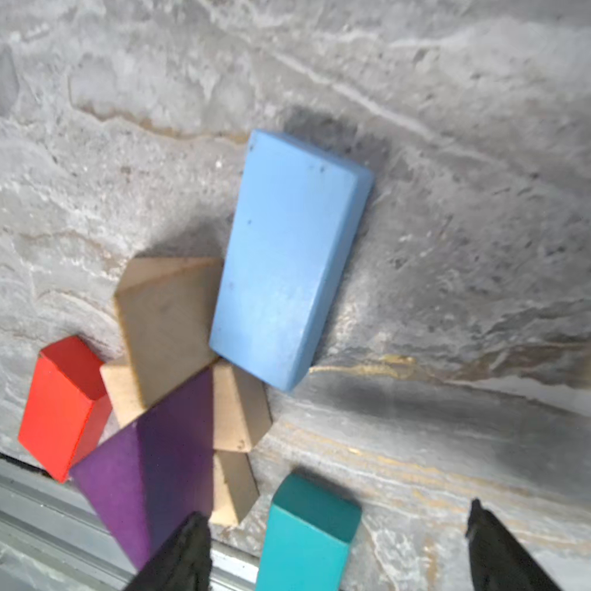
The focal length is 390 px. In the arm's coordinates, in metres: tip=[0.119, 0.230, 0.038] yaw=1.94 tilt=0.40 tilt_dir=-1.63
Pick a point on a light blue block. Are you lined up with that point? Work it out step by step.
Light blue block: pixel (291, 260)
Spot straight below the gripper: (383, 453)
Error right in the picture: about -0.023 m
Error up in the picture: about 0.058 m
Picture right, in the arm's axes = (cos(yaw), sin(yaw)) = (cos(1.94), sin(1.94)) = (-0.361, 0.933)
Picture up, in the arm's axes = (-sin(yaw), cos(yaw)) = (-0.933, -0.361)
Move = error right * picture right + error up * picture up = -0.023 * (-0.361, 0.933) + 0.058 * (-0.933, -0.361) = (-0.046, -0.042) m
Goal = tip + move = (0.119, 0.230) + (-0.046, -0.042) = (0.073, 0.188) m
Distance to move = sqrt((-0.046)^2 + (-0.042)^2) = 0.062 m
Lined up (within 0.02 m)? 0.062 >= 0.02, so no
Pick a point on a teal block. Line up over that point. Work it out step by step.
Teal block: pixel (303, 562)
Spot straight below the gripper: (383, 453)
Error right in the picture: about -0.022 m
Error up in the picture: about -0.037 m
Picture right, in the arm's axes = (cos(yaw), sin(yaw)) = (cos(1.94), sin(1.94)) = (-0.361, 0.933)
Picture up, in the arm's axes = (-sin(yaw), cos(yaw)) = (-0.933, -0.361)
Move = error right * picture right + error up * picture up = -0.022 * (-0.361, 0.933) + (-0.037) * (-0.933, -0.361) = (0.042, -0.007) m
Goal = tip + move = (0.119, 0.230) + (0.042, -0.007) = (0.161, 0.223) m
Distance to move = sqrt(0.042^2 + (-0.007)^2) = 0.043 m
Lined up before the move (within 0.02 m)? 0.043 >= 0.02, so no
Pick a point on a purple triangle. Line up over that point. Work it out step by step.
Purple triangle: pixel (158, 467)
Spot straight below the gripper: (383, 453)
Error right in the picture: about -0.054 m
Error up in the picture: about 0.006 m (measured parallel to the ground, though from here the point appears below the landing spot)
Picture right, in the arm's axes = (cos(yaw), sin(yaw)) = (cos(1.94), sin(1.94)) = (-0.361, 0.933)
Picture up, in the arm's axes = (-sin(yaw), cos(yaw)) = (-0.933, -0.361)
Move = error right * picture right + error up * picture up = -0.054 * (-0.361, 0.933) + 0.006 * (-0.933, -0.361) = (0.014, -0.053) m
Goal = tip + move = (0.119, 0.230) + (0.014, -0.053) = (0.133, 0.177) m
Distance to move = sqrt(0.014^2 + (-0.053)^2) = 0.055 m
Lined up before the move (within 0.02 m)? 0.055 >= 0.02, so no
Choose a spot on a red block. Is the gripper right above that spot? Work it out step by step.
Red block: pixel (63, 405)
Spot straight below the gripper: (383, 453)
Error right in the picture: about -0.126 m
Error up in the picture: about -0.004 m
Picture right, in the arm's axes = (cos(yaw), sin(yaw)) = (cos(1.94), sin(1.94)) = (-0.361, 0.933)
Picture up, in the arm's axes = (-sin(yaw), cos(yaw)) = (-0.933, -0.361)
Move = error right * picture right + error up * picture up = -0.126 * (-0.361, 0.933) + (-0.004) * (-0.933, -0.361) = (0.049, -0.116) m
Goal = tip + move = (0.119, 0.230) + (0.049, -0.116) = (0.168, 0.114) m
Distance to move = sqrt(0.049^2 + (-0.116)^2) = 0.126 m
Lined up (within 0.02 m)? 0.126 >= 0.02, so no
